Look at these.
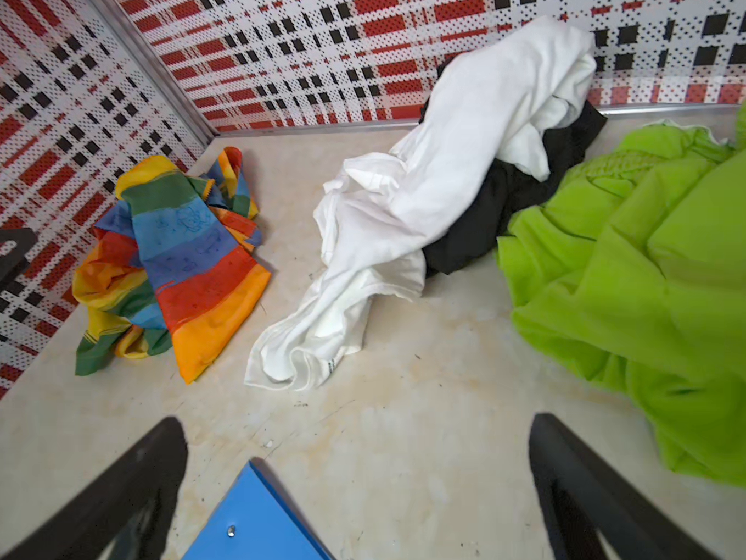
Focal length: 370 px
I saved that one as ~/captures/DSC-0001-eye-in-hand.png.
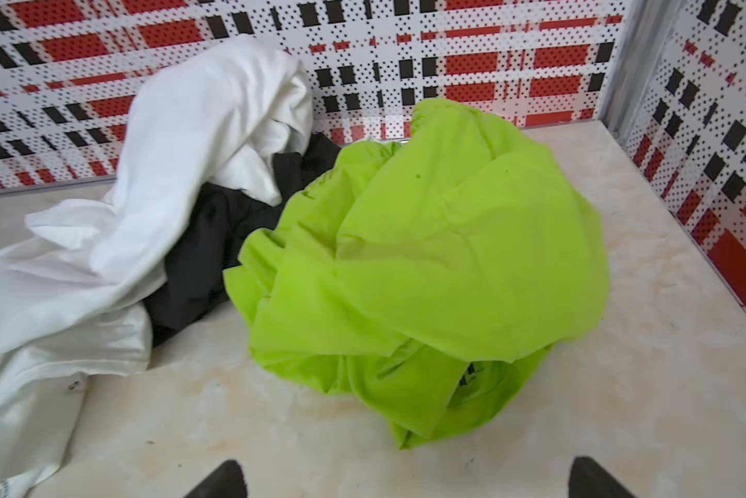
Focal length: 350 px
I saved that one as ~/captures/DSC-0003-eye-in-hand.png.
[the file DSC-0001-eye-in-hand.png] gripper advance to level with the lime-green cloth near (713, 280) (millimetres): 111
